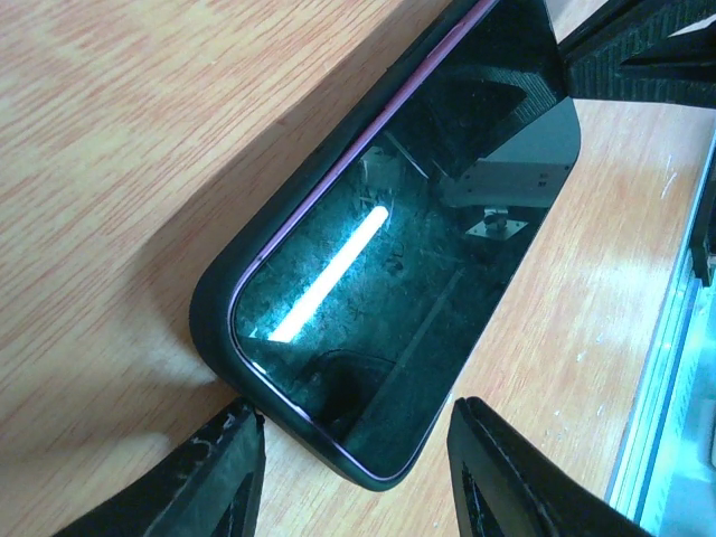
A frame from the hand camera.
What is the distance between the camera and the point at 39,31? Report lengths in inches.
I'd say 2.7 inches.
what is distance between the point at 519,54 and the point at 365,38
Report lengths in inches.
Roughly 2.1 inches.
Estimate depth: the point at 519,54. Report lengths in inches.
About 5.4 inches from the camera.
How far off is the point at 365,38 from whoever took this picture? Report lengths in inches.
It's 4.6 inches away.
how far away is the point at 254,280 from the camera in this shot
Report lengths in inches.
Its depth is about 3.3 inches.
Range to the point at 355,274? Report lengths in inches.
3.9 inches from the camera.
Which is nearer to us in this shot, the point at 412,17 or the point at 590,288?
Going with the point at 412,17.
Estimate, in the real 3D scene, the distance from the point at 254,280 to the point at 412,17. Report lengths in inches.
It comes to 3.8 inches.
